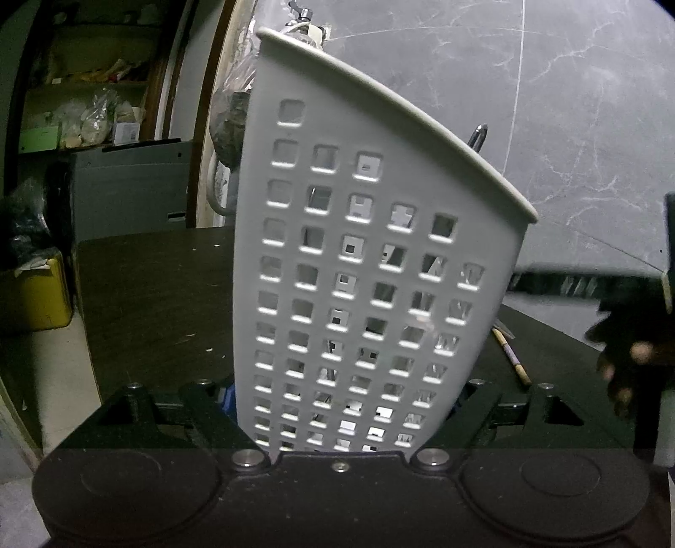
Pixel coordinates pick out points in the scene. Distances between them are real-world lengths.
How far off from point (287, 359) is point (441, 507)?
6.0 centimetres

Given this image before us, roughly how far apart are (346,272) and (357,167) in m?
0.026

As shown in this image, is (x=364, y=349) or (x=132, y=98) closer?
(x=364, y=349)

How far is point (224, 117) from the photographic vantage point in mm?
429

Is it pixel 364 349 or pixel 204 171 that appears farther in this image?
pixel 204 171

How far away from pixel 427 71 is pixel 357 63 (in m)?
0.171

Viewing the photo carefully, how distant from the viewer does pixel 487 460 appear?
2.16 inches

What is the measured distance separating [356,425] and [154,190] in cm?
114.1

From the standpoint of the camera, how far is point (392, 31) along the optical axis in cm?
45.4

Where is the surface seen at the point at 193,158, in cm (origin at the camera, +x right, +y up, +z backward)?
(-44.5, 39.4, -80.0)

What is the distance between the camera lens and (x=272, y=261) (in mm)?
81

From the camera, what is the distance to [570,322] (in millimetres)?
371

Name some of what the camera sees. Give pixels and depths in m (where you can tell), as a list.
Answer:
- metal utensil handle [479,137]
- yellow bin [33,295]
- chopstick [511,356]: 0.284 m
- white perforated utensil basket [371,261]: 0.077 m

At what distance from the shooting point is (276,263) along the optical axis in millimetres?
81

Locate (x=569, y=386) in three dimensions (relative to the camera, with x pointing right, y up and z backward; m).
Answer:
(0.230, -0.096, -0.251)

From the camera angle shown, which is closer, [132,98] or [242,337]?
[242,337]

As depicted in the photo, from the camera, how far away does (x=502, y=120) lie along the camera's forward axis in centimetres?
38.0

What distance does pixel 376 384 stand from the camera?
0.297ft
